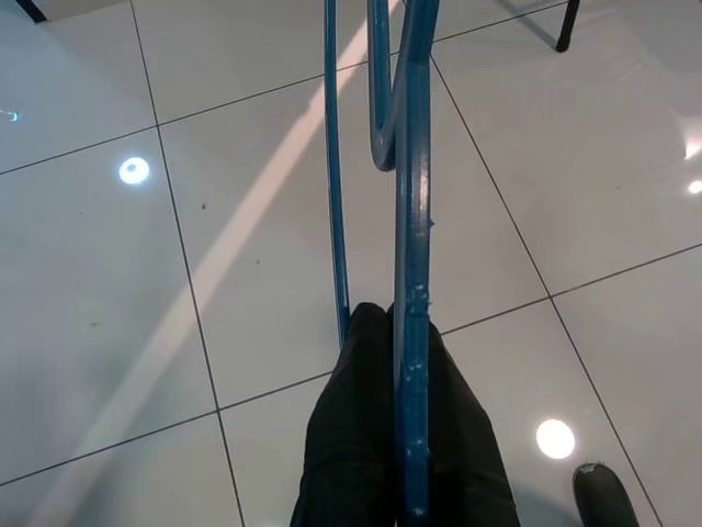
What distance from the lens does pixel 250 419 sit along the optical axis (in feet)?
2.109

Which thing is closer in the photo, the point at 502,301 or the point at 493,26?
the point at 502,301

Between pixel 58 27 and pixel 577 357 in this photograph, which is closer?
pixel 577 357

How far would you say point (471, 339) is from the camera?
657 millimetres

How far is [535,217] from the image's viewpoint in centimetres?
72.1

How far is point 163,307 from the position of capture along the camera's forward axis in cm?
70.2

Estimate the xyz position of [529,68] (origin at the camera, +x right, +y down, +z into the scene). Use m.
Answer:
(0.324, -0.367, 0.826)

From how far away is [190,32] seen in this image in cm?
86.0

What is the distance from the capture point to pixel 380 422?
0.063 m

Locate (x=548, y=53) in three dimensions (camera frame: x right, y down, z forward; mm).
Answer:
(366, -401, 837)

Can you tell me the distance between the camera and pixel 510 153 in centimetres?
76.8

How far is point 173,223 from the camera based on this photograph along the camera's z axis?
2.442 ft

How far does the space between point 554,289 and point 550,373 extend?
12.8 centimetres

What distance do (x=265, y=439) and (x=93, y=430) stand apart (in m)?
0.260

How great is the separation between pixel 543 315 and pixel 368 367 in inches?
26.03

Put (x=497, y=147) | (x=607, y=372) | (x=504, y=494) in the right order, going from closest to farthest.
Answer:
1. (x=504, y=494)
2. (x=607, y=372)
3. (x=497, y=147)

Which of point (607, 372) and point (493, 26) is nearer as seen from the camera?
point (607, 372)

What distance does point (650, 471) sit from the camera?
23.41 inches

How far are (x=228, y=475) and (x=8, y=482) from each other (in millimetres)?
324

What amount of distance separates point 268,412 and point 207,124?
511mm

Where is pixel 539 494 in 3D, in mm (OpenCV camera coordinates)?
(246, 309, 593)

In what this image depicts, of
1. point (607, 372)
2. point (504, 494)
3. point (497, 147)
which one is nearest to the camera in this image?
point (504, 494)

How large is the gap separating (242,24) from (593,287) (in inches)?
31.23
